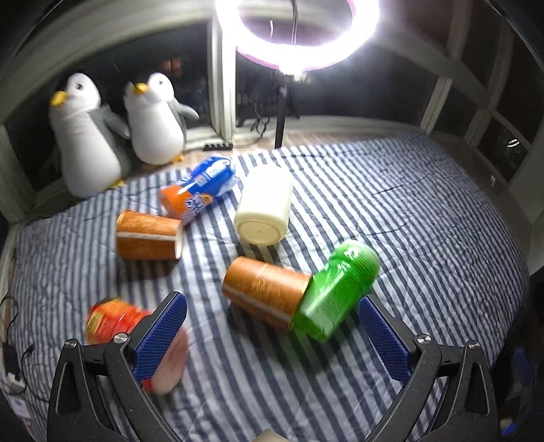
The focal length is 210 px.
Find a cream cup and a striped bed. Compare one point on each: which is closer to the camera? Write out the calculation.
Cream cup: pixel (263, 211), depth ≈ 25.9 cm
Striped bed: pixel (391, 204), depth ≈ 38.7 cm
Depths: 25.9 < 38.7
Closer to the camera: cream cup
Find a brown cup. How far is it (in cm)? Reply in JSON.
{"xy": [266, 292], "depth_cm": 20.4}
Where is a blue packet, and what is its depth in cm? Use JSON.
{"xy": [212, 173], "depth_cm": 30.8}
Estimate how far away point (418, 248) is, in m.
0.325
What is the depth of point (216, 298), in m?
0.256
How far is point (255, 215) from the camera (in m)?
0.259
